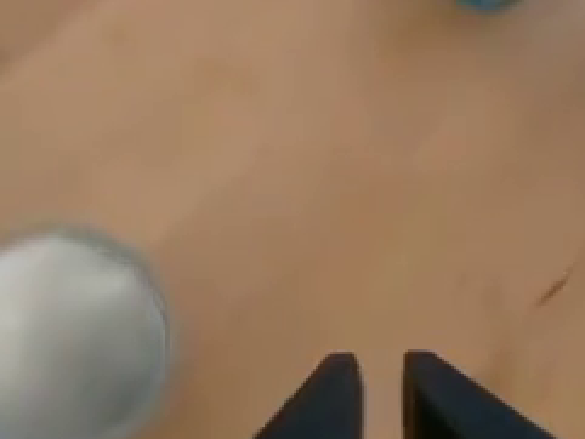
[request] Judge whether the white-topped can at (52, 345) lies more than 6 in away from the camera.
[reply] Yep
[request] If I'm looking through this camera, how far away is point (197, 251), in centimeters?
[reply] The depth is 33.8 cm.
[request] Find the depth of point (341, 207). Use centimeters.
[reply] Around 35.9 cm.
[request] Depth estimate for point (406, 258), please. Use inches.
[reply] Roughly 14.4 in from the viewpoint.
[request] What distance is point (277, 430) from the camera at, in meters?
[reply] Its depth is about 0.079 m.
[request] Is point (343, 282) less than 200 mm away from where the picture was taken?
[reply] Nope
